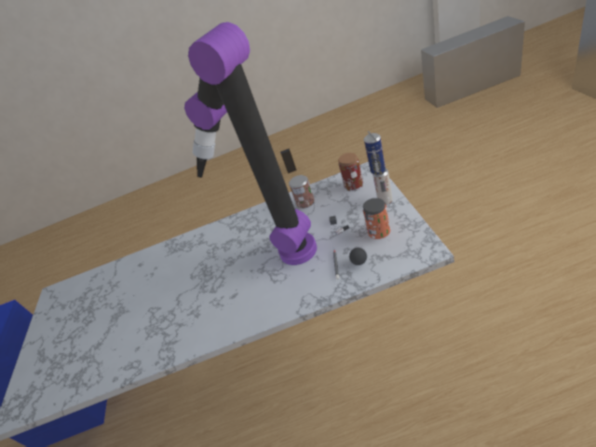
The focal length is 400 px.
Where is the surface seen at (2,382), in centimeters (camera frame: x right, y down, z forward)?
(-124.4, 66.8, 169.6)

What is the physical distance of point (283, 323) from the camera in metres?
1.183

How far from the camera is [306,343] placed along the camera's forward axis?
2062mm

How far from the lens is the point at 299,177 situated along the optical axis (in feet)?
4.974

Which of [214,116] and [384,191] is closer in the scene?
[214,116]

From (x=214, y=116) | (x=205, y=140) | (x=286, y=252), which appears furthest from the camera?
(x=286, y=252)

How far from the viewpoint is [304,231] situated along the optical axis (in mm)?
1297

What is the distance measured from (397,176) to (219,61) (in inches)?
84.38

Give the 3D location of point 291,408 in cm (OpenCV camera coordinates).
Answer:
(-3.2, 84.1, 183.5)

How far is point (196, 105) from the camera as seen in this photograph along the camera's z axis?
1136 millimetres

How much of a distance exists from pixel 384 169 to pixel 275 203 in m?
0.403

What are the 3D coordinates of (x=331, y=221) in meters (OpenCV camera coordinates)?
(0.120, -0.008, 1.422)

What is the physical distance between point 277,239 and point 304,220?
0.353 ft

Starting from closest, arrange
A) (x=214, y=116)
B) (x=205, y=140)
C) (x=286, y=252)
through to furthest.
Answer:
(x=214, y=116), (x=205, y=140), (x=286, y=252)

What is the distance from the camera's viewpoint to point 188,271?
146.8cm

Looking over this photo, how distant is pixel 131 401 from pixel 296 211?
59.58 inches

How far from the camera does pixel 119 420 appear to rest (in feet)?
6.679

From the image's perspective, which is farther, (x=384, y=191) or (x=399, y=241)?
(x=384, y=191)

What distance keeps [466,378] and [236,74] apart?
153.5cm

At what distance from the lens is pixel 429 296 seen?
2061 mm

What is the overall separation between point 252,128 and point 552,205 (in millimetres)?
1988

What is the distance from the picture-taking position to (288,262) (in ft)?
4.380

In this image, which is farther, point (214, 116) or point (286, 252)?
point (286, 252)
